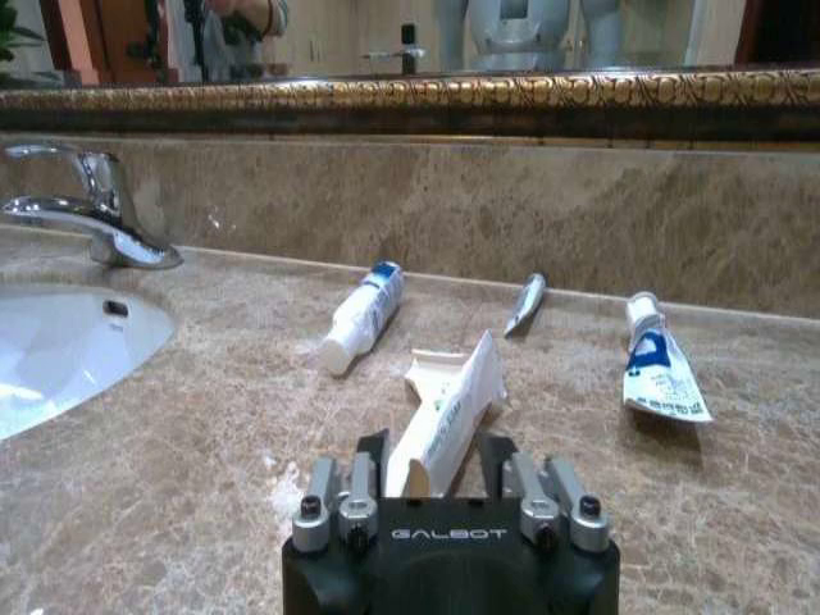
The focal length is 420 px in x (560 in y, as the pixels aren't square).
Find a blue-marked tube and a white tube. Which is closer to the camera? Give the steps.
Blue-marked tube: at (660, 370), depth ≈ 32.8 cm
White tube: at (361, 315), depth ≈ 36.3 cm
Compare the depths: 32.8 < 36.3
Closer to the camera: blue-marked tube
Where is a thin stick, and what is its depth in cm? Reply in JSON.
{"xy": [524, 303], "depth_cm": 41.1}
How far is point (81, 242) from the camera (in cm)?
67.6
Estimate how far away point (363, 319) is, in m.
0.361
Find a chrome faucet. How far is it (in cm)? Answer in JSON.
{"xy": [90, 217], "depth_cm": 53.2}
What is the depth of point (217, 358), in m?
0.373
